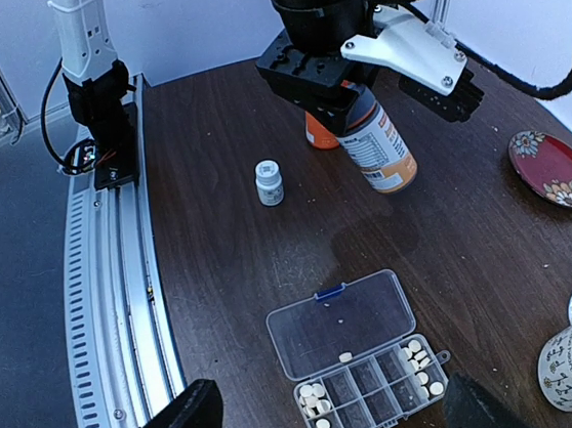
<question>To put the pill box located at <362, 317> at the small white bottle, which way in the frame must it move? Answer with up or down.</question>
<answer>up</answer>
<question>hey, in this photo is the pill box located at <362, 317> on the left or right side of the small white bottle?</question>
<answer>right</answer>
<question>Given a maximum jaw aperture of 2 in, is the small white bottle too wide to be grasped between the jaws? Return a boolean.</question>
<answer>false</answer>
